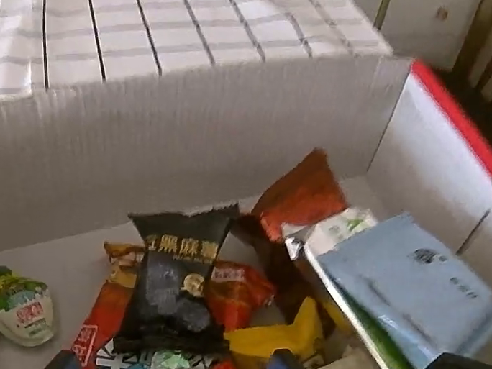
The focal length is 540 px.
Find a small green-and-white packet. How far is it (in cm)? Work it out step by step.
Pixel: (23, 308)
Edges: (20, 275), (20, 346)
Size in pixels = 346 − 275 = 71 px
Physical size ≈ 3.9 cm
Depth = focal length × physical size / size in pixels = 540 × 3.9 / 71 = 29.7 cm
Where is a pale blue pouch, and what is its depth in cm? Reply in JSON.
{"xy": [411, 294], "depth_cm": 22.0}
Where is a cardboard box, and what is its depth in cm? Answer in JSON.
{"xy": [167, 129], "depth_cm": 28.4}
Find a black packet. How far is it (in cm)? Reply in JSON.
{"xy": [177, 286], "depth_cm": 24.6}
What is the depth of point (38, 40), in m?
0.45
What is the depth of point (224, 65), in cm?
26.6
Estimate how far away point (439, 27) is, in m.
0.96
